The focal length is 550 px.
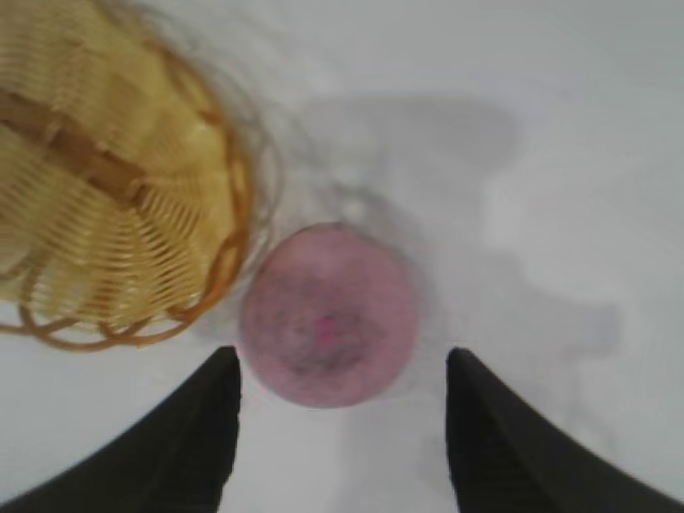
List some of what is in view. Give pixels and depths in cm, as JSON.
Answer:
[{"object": "peach", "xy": [328, 314], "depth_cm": 16.7}, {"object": "basket", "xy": [107, 182], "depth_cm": 20.1}]

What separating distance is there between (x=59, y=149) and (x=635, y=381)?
0.227 metres

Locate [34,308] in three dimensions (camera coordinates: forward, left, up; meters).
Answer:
(0.194, 0.109, -0.022)

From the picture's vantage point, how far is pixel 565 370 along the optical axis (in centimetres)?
20.3

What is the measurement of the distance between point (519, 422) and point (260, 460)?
0.511 ft

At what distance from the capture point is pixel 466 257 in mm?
202

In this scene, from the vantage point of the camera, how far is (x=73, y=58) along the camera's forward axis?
192 mm

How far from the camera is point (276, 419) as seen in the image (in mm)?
217

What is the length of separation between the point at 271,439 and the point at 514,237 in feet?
0.402

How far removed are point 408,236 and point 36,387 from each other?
0.163 metres

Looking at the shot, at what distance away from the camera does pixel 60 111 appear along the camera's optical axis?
200 millimetres

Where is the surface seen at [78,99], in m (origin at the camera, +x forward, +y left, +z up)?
(0.197, 0.095, 0.052)

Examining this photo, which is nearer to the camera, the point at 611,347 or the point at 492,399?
the point at 492,399

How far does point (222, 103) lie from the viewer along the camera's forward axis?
0.670 feet

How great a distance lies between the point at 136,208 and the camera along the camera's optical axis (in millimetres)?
200

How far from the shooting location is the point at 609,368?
0.202 meters

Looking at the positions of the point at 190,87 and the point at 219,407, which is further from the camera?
the point at 190,87

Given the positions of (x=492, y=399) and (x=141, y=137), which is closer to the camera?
(x=492, y=399)
